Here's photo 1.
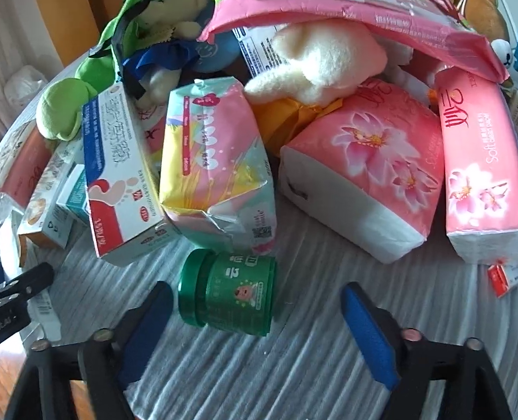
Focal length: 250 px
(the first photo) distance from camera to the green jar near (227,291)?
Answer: Maybe 10.3 cm.
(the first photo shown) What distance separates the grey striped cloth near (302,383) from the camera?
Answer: I'd estimate 10.6 cm.
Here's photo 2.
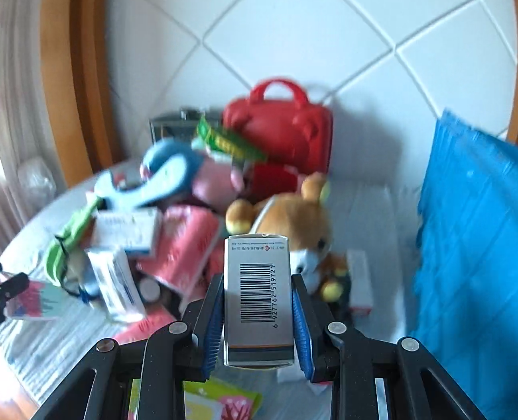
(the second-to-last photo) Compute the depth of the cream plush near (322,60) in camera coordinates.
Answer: About 9.5 cm.
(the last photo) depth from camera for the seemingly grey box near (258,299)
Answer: 10.2 cm or so.
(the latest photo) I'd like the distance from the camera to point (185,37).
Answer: The depth is 64.6 cm.
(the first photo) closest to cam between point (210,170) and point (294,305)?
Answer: Should be point (210,170).
